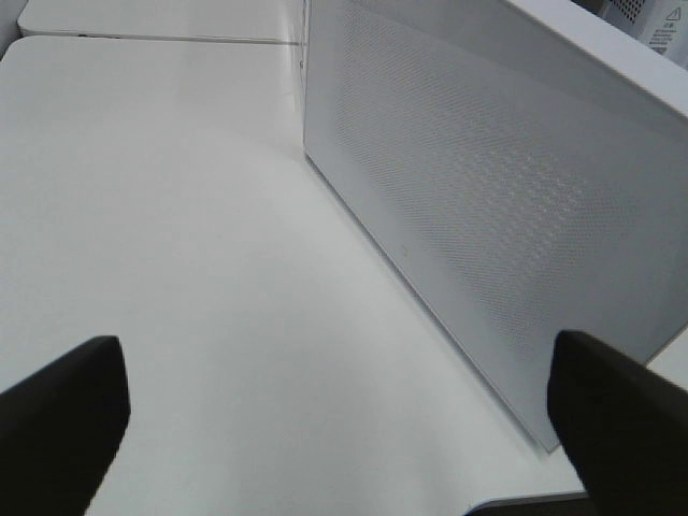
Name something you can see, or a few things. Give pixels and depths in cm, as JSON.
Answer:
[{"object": "microwave door", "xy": [484, 204], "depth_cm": 32.5}]

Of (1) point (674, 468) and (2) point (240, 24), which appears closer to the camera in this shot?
(1) point (674, 468)

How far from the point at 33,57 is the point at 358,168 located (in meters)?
0.46

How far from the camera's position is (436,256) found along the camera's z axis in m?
0.40

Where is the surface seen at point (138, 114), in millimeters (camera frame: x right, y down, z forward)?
(-223, -132, 585)

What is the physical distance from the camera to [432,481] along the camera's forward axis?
0.35 metres

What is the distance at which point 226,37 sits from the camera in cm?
70.2

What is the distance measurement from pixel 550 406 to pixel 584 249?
0.552 ft

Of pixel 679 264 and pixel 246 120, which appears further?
pixel 246 120

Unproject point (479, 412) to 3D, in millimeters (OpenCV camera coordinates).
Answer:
(99, 127, 381)

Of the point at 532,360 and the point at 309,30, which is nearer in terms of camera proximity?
the point at 532,360

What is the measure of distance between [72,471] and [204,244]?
37.9 centimetres

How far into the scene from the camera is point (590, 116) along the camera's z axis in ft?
0.79

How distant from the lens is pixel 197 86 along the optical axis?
627mm

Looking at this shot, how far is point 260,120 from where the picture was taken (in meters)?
0.59

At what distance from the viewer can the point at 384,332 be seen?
1.376 feet

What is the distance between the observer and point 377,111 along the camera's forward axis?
1.300 ft

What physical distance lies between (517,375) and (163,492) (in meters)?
0.24
